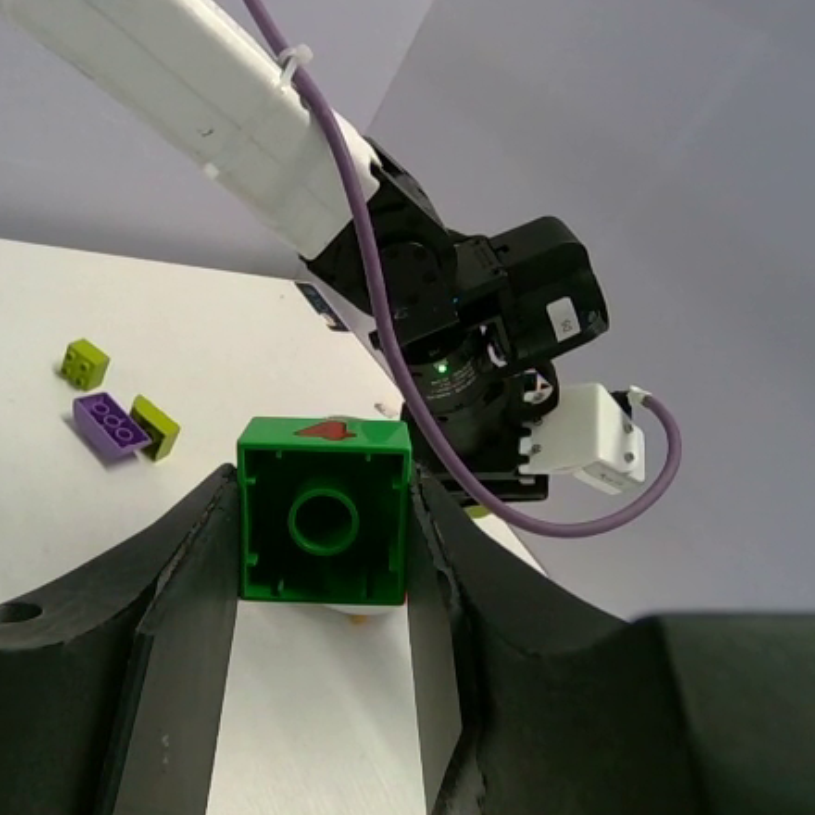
What displacement of the purple lego seen at (x=106, y=425), in camera-frame left/right, up/down and forward/back, would make it coincide with the square green lego seen at (x=152, y=419)?
=> 3.2 cm to the right, 0.4 cm up, 1.8 cm forward
Is the purple lego seen at (x=106, y=425) less than 8 cm in width? Answer yes or no.
=> yes
